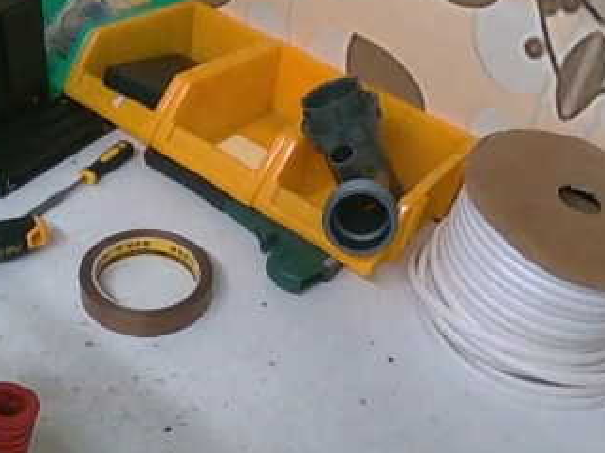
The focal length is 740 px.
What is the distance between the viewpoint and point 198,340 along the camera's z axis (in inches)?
21.04

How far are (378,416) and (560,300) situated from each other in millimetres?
148

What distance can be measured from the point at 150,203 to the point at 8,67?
0.578 feet

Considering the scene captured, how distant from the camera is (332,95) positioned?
0.61m

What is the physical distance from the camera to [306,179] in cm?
65.0

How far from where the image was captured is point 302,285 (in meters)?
0.58

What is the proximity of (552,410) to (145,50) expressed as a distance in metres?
0.52

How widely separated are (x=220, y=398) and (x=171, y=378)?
0.124 ft

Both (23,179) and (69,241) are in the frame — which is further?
(23,179)

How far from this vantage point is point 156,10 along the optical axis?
0.76 m

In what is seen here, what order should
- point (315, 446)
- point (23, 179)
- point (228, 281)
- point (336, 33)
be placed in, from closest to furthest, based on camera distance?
1. point (315, 446)
2. point (228, 281)
3. point (23, 179)
4. point (336, 33)

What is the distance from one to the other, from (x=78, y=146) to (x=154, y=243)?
0.16 m

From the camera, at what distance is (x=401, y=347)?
1.836ft

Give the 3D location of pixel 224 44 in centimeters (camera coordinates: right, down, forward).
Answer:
(-8.2, -19.2, 78.7)

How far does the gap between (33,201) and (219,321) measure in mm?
201

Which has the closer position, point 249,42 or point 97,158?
point 97,158

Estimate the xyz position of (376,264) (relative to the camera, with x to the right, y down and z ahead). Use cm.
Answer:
(6.0, 3.1, 59.5)

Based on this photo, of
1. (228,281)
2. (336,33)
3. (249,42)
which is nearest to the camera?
(228,281)

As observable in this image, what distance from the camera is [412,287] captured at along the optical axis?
0.59 metres

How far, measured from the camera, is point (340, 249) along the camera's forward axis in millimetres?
571

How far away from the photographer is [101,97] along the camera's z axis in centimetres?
69.7

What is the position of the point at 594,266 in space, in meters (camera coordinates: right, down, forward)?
(0.194, 0.027, 0.487)

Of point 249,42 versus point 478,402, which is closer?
point 478,402
